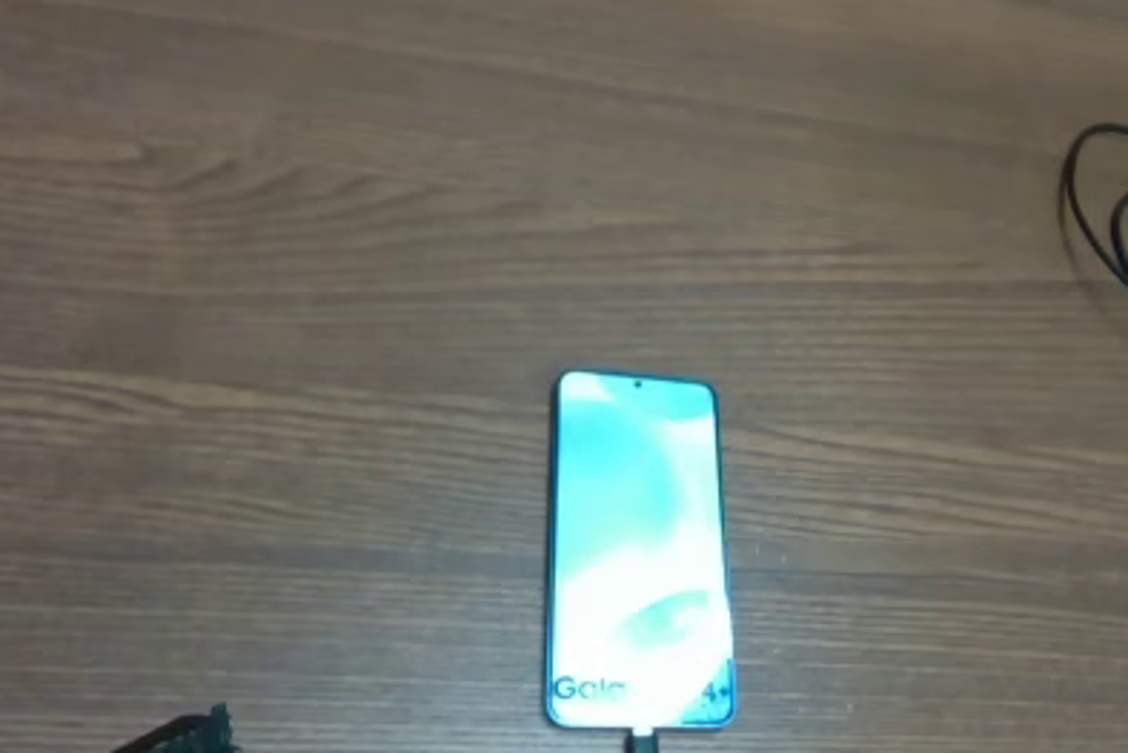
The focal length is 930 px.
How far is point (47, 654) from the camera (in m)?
0.323
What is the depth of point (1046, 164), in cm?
59.1
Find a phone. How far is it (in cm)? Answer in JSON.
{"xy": [642, 622], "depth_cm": 37.7}
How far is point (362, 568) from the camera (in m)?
0.365
